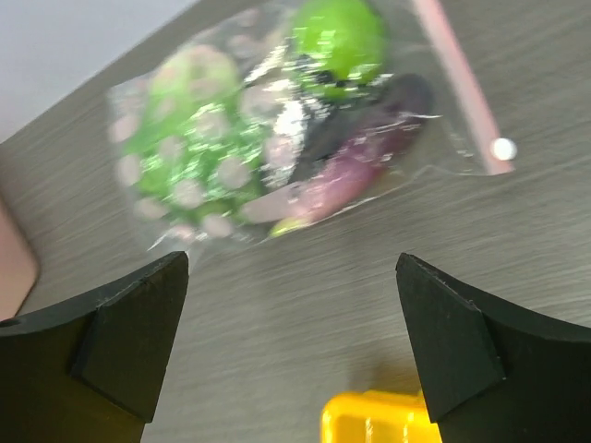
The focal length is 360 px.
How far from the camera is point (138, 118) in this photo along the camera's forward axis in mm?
308

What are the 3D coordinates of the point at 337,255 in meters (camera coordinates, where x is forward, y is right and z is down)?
(0.326, 0.036, 0.031)

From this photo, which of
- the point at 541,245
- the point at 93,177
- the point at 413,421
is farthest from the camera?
the point at 93,177

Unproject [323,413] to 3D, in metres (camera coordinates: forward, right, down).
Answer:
(0.253, 0.019, 0.135)

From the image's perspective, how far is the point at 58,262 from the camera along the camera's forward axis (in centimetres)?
50.0

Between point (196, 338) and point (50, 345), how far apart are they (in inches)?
13.24

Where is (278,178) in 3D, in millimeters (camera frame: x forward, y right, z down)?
(286, -15, -34)

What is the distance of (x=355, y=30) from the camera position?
0.263 meters

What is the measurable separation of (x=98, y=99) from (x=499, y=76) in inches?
19.21

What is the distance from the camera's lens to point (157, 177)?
0.293 meters

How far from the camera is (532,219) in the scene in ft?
0.863

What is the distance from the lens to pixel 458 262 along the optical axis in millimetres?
282

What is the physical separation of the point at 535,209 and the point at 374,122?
0.135 m

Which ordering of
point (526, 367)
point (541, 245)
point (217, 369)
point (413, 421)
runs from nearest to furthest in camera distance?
point (526, 367) → point (413, 421) → point (541, 245) → point (217, 369)

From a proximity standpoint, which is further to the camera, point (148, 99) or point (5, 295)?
point (5, 295)

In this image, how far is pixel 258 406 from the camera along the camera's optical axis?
1.129 ft

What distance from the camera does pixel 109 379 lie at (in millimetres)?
88

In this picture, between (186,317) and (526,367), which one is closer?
(526,367)

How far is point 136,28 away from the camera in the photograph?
0.442 meters

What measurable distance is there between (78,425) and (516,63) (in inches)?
13.38

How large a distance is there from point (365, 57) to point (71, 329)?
0.858ft

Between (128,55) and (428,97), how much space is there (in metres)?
0.396

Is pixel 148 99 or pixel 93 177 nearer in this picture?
pixel 148 99
